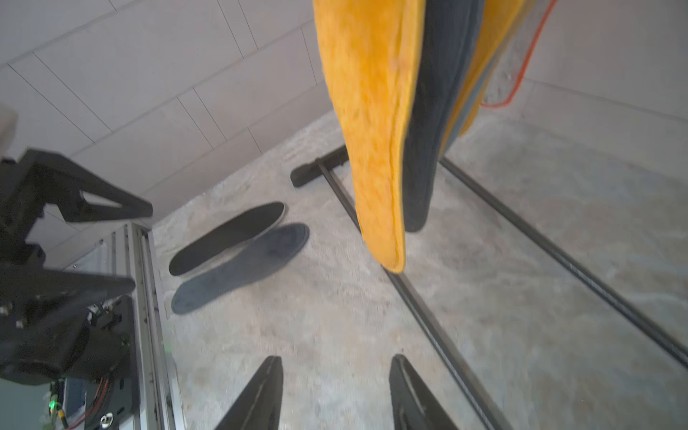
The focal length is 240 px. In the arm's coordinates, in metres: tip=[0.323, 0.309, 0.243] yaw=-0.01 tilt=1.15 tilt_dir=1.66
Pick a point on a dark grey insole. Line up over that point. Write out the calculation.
Dark grey insole: pixel (268, 253)
Going straight down, the gripper lands at: (379, 410)
Gap right in the image ≈ -0.170 m
Gap up in the image ≈ 0.212 m
Image right, in the arm's axes = (cos(yaw), sin(yaw)) = (cos(-0.01), sin(-0.01)) = (1.000, -0.010)
Image up, in the arm's axes = (-sin(yaw), cos(yaw)) = (0.010, 1.000)
Move = gap right × image right + gap up × image up = -0.170 × (1.000, -0.010) + 0.212 × (0.010, 1.000) = (-0.168, 0.214) m
Goal = tip + move = (0.323, 0.309) + (-0.168, 0.214) = (0.155, 0.523) m
Distance to move = √((-0.168)² + 0.214²) = 0.272 m
Lined up before moving (within 0.02 m)? 0.272 ≥ 0.02, so no
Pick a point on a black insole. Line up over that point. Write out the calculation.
Black insole: pixel (252, 223)
Going straight down, the gripper lands at: (379, 410)
Gap right in the image ≈ -0.220 m
Gap up in the image ≈ 0.285 m
Image right, in the arm's axes = (cos(yaw), sin(yaw)) = (cos(-0.01), sin(-0.01)) = (1.000, -0.010)
Image up, in the arm's axes = (-sin(yaw), cos(yaw)) = (0.010, 1.000)
Move = gap right × image right + gap up × image up = -0.220 × (1.000, -0.010) + 0.285 × (0.010, 1.000) = (-0.217, 0.287) m
Goal = tip + move = (0.323, 0.309) + (-0.217, 0.287) = (0.106, 0.596) m
Distance to move = √((-0.217)² + 0.287²) = 0.360 m
Lined up before moving (within 0.02 m)? 0.360 ≥ 0.02, so no
